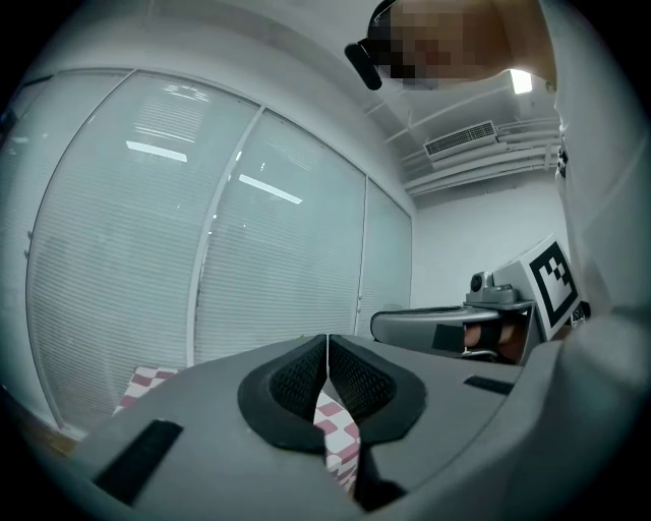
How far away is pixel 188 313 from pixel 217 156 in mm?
807

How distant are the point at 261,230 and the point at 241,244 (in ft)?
0.440

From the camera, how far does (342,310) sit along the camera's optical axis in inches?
41.75

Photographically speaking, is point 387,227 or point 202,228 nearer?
point 202,228

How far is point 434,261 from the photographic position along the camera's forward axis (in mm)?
1750

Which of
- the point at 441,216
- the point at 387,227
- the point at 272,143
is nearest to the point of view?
the point at 272,143

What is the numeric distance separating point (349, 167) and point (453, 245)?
1603mm

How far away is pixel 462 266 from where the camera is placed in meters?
1.509

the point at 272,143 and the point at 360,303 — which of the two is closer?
the point at 272,143

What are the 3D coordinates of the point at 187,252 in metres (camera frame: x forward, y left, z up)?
(0.551, 0.623, 0.030)

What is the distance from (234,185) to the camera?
0.704 metres

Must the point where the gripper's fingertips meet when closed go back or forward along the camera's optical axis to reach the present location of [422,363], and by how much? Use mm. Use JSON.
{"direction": "back", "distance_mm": 52}

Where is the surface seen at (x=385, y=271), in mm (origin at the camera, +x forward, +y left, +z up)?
(1430, -567, -112)

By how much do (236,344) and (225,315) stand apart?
15.5cm

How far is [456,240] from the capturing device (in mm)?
1623

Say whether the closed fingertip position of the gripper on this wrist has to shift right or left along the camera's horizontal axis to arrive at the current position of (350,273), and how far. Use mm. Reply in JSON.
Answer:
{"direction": "right", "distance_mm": 173}

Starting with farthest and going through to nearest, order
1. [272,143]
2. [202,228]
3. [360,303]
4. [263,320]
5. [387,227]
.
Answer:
1. [387,227]
2. [360,303]
3. [272,143]
4. [263,320]
5. [202,228]

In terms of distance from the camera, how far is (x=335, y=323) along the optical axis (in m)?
1.012

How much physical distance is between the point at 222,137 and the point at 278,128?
42.5 cm

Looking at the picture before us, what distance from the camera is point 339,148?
4.035ft

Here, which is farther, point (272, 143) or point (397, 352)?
point (272, 143)

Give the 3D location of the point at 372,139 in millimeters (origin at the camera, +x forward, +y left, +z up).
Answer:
(1668, -606, 1572)

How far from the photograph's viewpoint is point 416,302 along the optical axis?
1753mm

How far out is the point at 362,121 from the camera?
1616mm

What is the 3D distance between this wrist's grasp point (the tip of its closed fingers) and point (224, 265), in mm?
738

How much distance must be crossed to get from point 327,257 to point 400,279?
3.373 ft

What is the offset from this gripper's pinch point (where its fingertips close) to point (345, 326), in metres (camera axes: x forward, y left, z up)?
(0.956, -0.130, -0.434)
